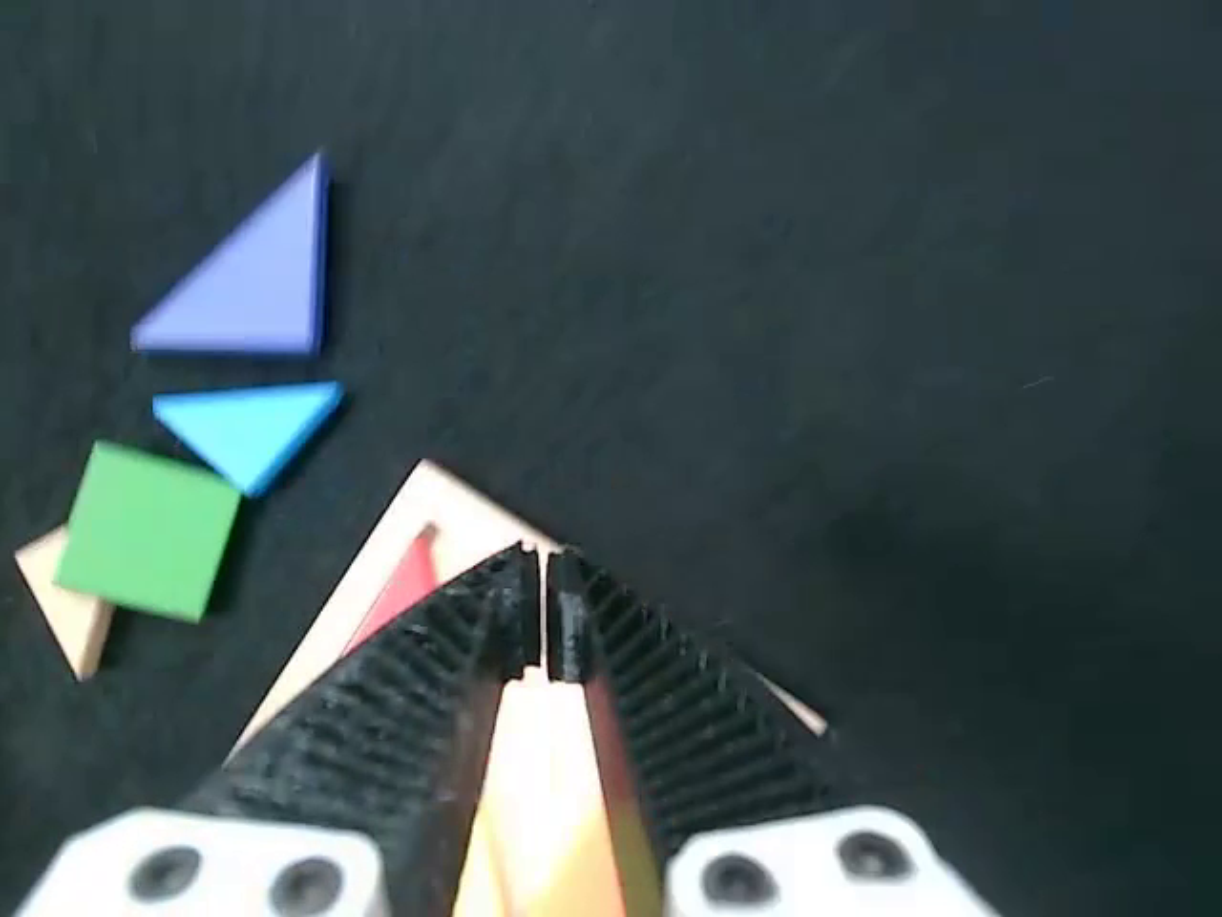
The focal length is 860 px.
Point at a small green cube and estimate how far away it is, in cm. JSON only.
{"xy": [149, 520], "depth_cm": 22.5}
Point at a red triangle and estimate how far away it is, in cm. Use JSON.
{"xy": [413, 577], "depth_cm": 23.4}
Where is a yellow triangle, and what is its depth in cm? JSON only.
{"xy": [79, 619], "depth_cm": 22.7}
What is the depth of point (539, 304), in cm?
24.4
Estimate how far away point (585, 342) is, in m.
0.24
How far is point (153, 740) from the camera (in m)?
0.23
